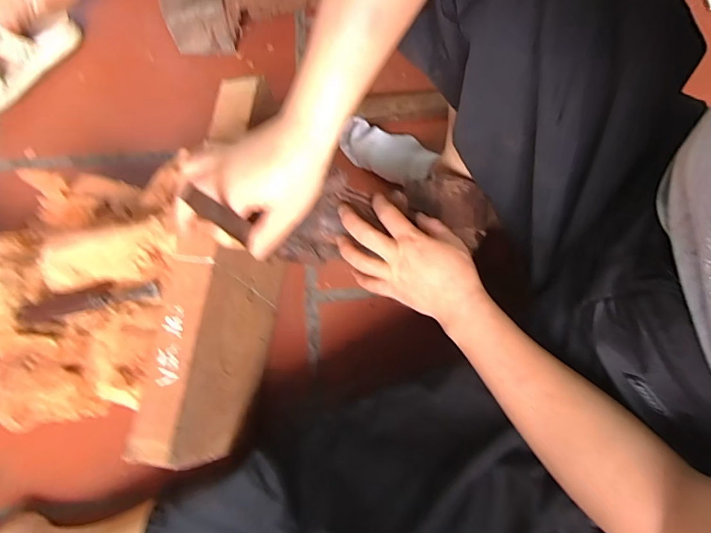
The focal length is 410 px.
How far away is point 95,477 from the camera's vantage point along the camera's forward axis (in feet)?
1.720

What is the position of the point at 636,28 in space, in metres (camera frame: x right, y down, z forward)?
(0.220, -0.187, 0.325)

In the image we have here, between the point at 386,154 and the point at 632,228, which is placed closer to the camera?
the point at 632,228

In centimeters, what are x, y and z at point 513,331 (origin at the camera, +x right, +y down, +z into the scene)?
(13.8, 5.7, 36.1)

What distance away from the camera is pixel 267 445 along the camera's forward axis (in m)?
0.451

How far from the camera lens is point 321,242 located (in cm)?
44.0

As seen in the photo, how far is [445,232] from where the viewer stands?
42.0 centimetres

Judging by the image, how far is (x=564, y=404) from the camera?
1.059 feet

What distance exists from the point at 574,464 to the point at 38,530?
583 mm

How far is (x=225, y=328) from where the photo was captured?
44.2 centimetres

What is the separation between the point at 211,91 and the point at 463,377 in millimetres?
616

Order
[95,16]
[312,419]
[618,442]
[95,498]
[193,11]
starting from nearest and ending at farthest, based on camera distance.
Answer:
[618,442] < [312,419] < [95,498] < [193,11] < [95,16]

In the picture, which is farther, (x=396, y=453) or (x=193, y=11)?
(x=193, y=11)

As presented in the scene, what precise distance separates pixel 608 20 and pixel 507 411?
0.327m

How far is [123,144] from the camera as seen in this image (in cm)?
67.9

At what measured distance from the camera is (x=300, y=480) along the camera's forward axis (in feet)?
1.361

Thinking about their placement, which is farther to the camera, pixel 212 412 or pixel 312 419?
pixel 312 419

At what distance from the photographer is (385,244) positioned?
399 mm

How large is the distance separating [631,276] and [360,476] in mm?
288

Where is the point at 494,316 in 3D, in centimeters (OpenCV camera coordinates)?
(12.4, 4.5, 36.7)

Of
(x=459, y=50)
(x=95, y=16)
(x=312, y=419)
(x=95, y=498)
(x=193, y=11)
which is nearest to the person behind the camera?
(x=459, y=50)

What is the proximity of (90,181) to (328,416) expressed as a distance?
439 millimetres

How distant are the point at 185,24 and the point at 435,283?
1.972 feet
